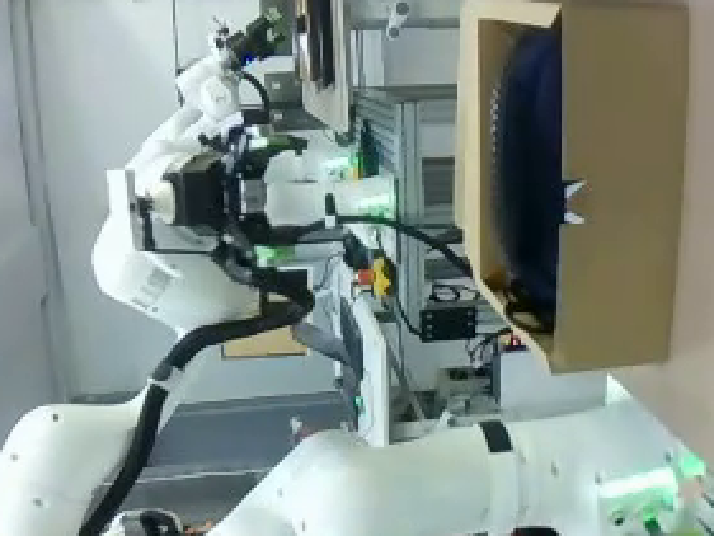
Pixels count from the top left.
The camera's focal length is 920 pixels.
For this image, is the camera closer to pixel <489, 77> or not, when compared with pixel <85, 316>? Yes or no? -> Yes.
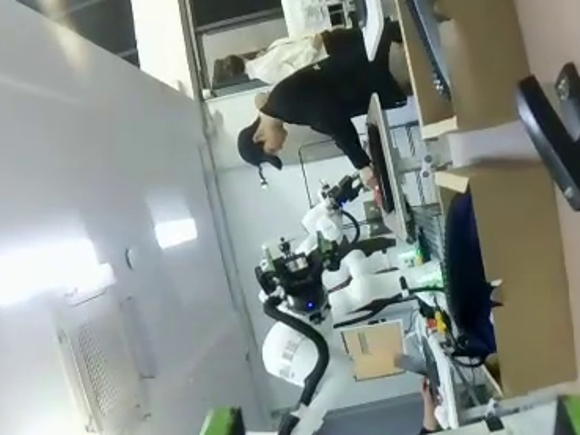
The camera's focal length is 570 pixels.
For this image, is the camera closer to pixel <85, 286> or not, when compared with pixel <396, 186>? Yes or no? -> No.
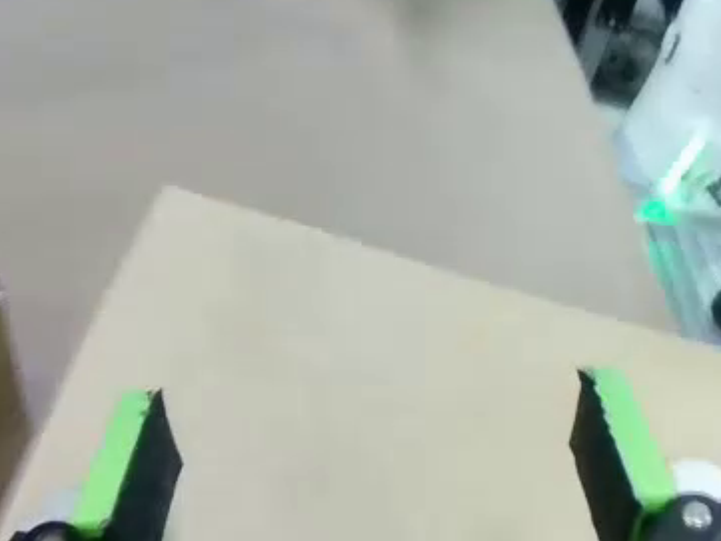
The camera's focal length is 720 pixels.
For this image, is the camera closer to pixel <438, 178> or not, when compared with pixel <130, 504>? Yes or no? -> No.
